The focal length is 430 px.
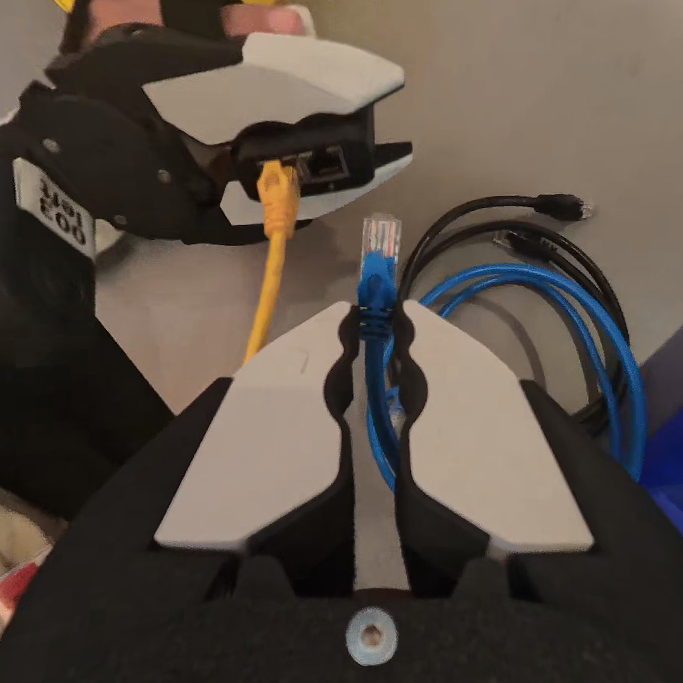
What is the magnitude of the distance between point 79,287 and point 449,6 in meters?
0.321

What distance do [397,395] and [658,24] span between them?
1.006ft

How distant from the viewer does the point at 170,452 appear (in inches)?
3.14

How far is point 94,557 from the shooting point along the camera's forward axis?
0.064 m

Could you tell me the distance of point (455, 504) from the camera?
0.219 ft

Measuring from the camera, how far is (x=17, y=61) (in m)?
0.404

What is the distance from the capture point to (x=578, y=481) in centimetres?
6.9

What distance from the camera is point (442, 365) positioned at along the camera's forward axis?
3.84 inches

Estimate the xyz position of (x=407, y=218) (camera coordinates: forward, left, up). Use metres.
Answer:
(0.296, -0.048, 0.086)

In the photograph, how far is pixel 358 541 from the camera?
273mm

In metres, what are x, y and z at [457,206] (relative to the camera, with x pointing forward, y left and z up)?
(0.288, -0.081, 0.092)

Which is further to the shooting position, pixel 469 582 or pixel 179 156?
pixel 179 156

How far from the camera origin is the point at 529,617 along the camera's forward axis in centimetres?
4.9

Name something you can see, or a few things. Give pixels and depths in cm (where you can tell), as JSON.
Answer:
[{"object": "blue ethernet cord", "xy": [375, 288]}, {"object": "table", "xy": [640, 51], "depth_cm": 27.2}, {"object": "switch", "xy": [352, 161], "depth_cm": 16.5}, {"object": "yellow cord", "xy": [276, 249]}, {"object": "black cable", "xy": [502, 202]}]

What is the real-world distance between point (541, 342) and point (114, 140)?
246 millimetres
